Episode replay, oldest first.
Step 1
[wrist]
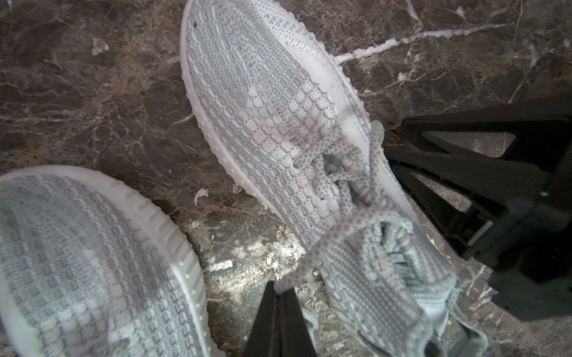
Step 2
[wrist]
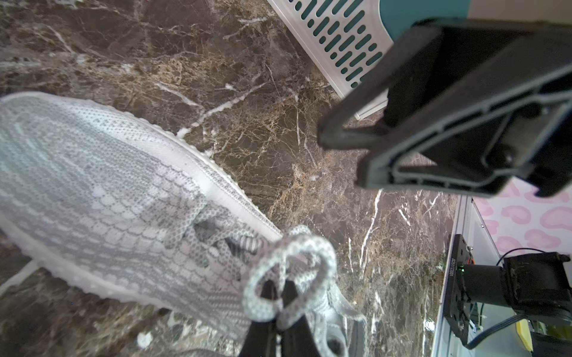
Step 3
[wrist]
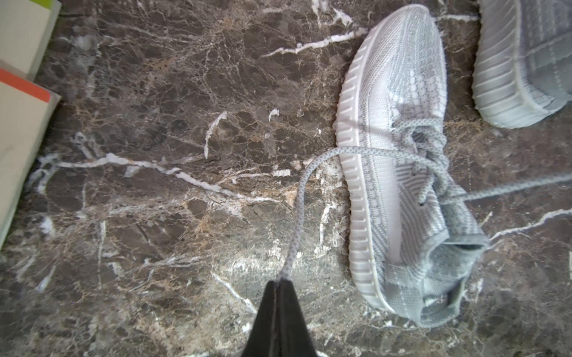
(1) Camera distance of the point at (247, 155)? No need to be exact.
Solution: Approx. 18 cm.
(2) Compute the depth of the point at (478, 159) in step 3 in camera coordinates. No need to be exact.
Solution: Approx. 22 cm.
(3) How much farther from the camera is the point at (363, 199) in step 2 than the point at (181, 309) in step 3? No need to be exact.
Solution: 10 cm.
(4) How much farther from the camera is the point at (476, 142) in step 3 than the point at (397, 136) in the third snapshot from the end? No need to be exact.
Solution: 6 cm.
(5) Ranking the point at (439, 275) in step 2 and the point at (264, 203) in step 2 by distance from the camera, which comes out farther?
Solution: The point at (439, 275) in step 2.
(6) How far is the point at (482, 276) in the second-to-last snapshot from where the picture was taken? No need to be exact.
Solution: Approx. 36 cm.
